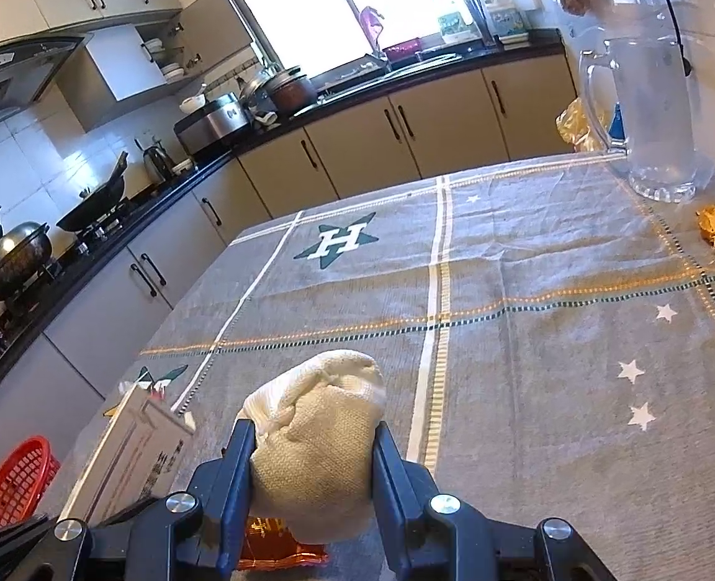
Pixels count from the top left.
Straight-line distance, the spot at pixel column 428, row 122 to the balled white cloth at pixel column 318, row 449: 1.43 metres.
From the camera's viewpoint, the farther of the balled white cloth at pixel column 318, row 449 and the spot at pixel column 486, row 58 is the spot at pixel column 486, row 58.
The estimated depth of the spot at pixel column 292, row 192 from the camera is 1.64 metres.
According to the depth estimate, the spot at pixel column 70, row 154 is 1.30 metres from the camera.
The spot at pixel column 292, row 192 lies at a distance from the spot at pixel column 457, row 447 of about 1.59 metres.
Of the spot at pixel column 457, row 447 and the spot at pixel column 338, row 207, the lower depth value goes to the spot at pixel column 457, row 447.
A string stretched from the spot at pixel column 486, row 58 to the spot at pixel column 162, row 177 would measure 1.54 metres.
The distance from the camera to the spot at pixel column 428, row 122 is 1.32 metres.
